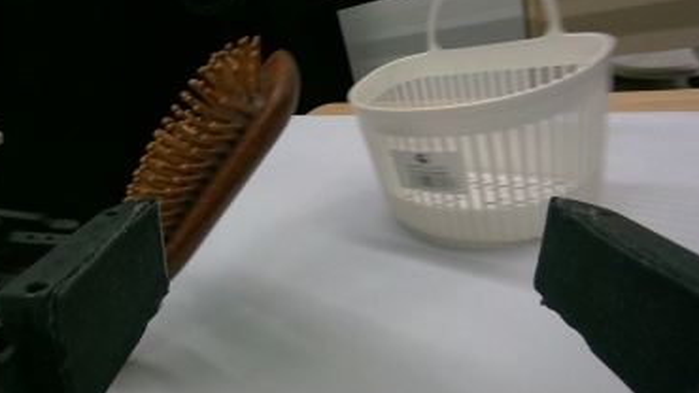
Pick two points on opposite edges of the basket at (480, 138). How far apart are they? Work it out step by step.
Real span ≈ 16.0 cm
Edges: (403, 223), (571, 34)
Span in the image = sqrt((571 - 403)^2 + (223 - 34)^2) = 253 px
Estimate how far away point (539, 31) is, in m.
1.273
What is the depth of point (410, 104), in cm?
34.8
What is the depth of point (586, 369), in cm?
17.8
